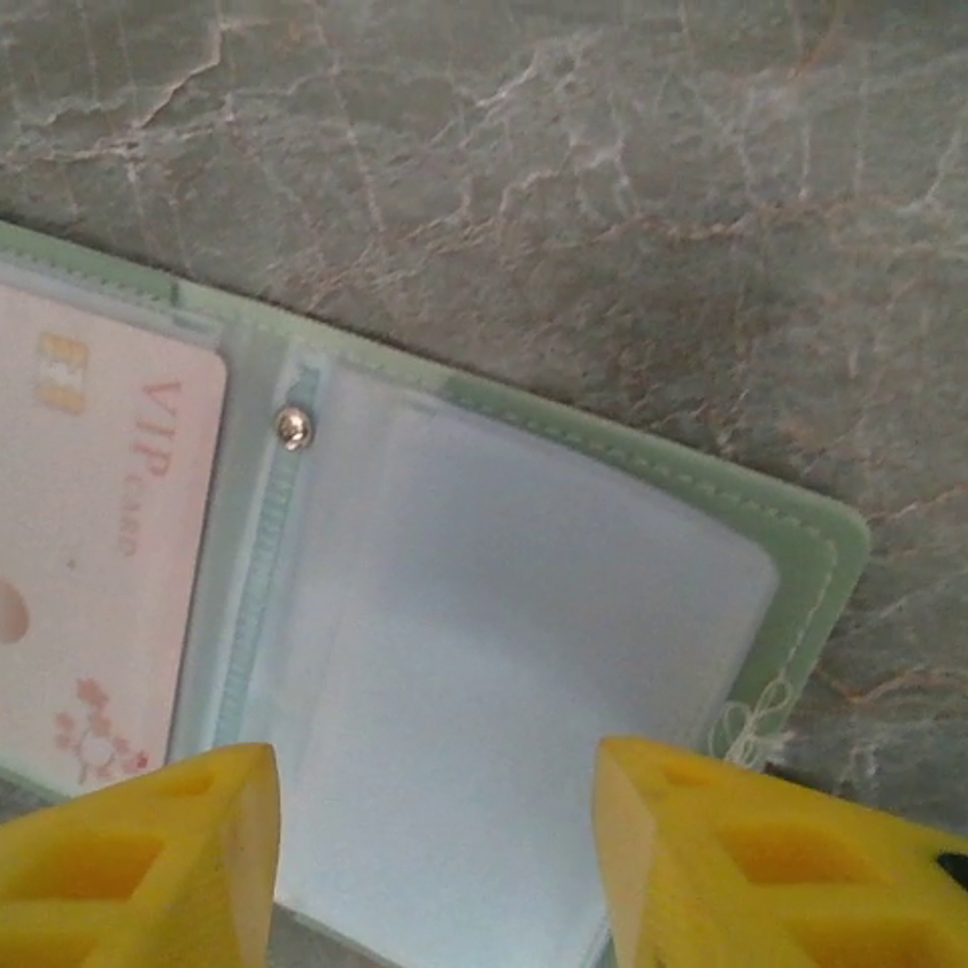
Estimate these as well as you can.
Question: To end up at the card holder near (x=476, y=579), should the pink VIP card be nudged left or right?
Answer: Right.

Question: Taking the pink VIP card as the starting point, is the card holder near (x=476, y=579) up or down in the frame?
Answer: Down.

